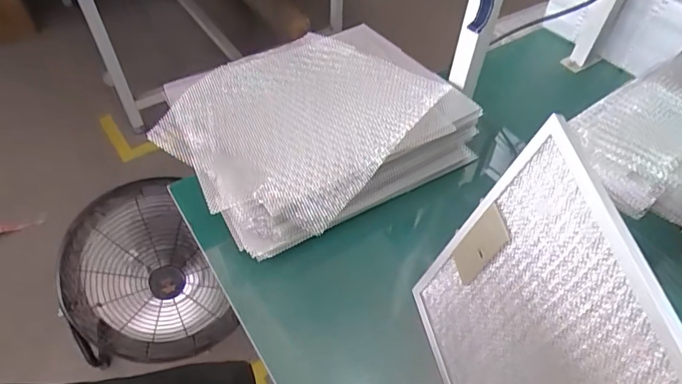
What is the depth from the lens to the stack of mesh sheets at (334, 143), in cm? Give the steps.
Opposite edges: (211, 213), (463, 93)
Real size across the line of sight ≈ 40.0 cm
Apparent size = √((463 − 211)² + (213 − 93)²) = 279 px
Focal length ≈ 460 px
Depth = focal length × real size / apparent size = 460 × 40.0 / 279 = 65.9 cm
